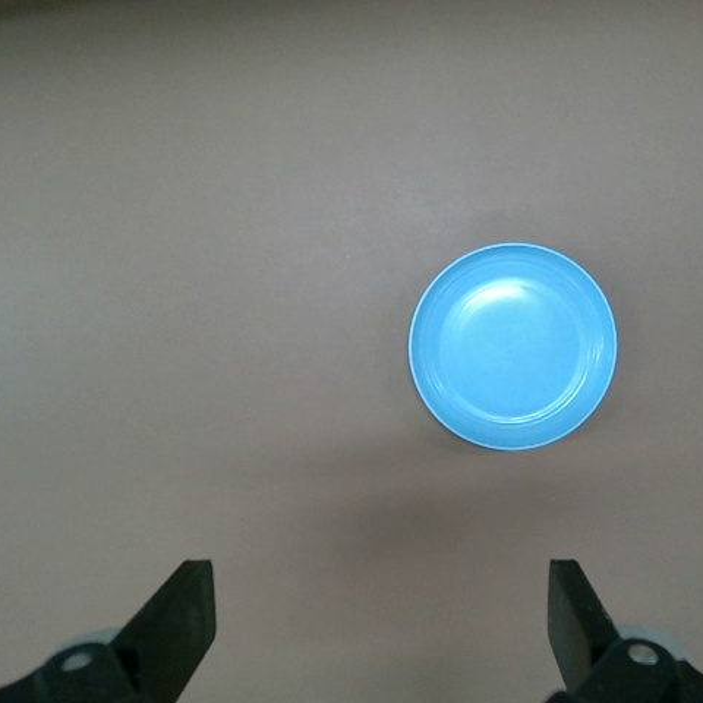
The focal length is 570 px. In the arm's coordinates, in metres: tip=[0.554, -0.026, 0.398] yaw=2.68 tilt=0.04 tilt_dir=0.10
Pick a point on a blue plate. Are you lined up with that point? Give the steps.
Blue plate: pixel (513, 344)
Going straight down, the gripper lands at: (423, 378)
Error right in the picture ≈ 0.089 m
Error up in the picture ≈ 0.030 m
Picture right, in the arm's axes = (cos(yaw), sin(yaw)) = (cos(2.68), sin(2.68)) = (-0.895, 0.445)
Picture up, in the arm's axes = (-sin(yaw), cos(yaw)) = (-0.445, -0.895)
Move = error right × picture right + error up × picture up = 0.089 × (-0.895, 0.445) + 0.030 × (-0.445, -0.895) = (-0.093, 0.013) m
New position = tip + move = (0.554, -0.026) + (-0.093, 0.013) = (0.461, -0.013) m
Distance to move = √((-0.093)² + 0.013²) = 0.094 m
Lined up (within 0.02 m)? 0.094 ≥ 0.02, so no
